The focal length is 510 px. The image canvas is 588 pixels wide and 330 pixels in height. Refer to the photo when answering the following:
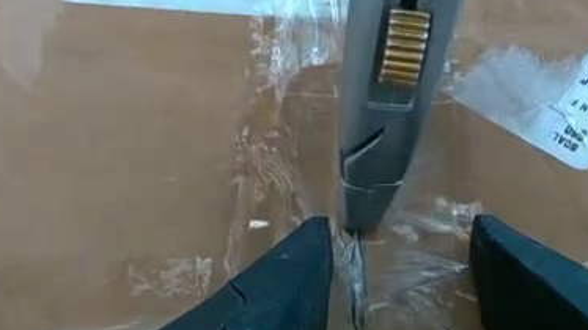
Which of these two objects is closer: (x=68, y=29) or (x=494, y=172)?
(x=494, y=172)

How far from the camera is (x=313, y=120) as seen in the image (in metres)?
0.148

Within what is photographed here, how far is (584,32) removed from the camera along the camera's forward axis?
153 mm

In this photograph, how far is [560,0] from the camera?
15.9cm

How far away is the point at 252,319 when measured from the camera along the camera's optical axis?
0.213 ft

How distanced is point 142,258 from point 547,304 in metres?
0.098

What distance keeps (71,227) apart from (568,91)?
144 mm

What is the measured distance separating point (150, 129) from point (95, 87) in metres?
0.024

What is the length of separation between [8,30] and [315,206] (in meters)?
0.117

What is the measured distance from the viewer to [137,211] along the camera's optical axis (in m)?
0.139

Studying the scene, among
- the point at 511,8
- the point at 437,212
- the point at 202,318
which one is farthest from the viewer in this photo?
the point at 511,8

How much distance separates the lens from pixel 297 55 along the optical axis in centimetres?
15.8

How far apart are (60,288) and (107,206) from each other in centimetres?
2.3

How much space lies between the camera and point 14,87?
0.164 metres

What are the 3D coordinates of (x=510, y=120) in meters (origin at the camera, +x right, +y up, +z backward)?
(0.063, 0.013, -0.141)

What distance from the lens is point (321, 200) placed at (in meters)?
0.136

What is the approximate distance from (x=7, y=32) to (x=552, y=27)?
0.576 ft

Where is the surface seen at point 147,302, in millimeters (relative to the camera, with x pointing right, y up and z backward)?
(-35, -33, -128)

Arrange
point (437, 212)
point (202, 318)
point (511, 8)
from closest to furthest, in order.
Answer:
point (202, 318) → point (437, 212) → point (511, 8)

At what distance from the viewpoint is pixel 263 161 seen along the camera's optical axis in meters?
0.144

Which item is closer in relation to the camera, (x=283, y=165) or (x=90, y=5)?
(x=283, y=165)

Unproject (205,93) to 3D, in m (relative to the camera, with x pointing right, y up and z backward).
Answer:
(-0.026, 0.021, -0.156)

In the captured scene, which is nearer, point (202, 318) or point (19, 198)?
point (202, 318)
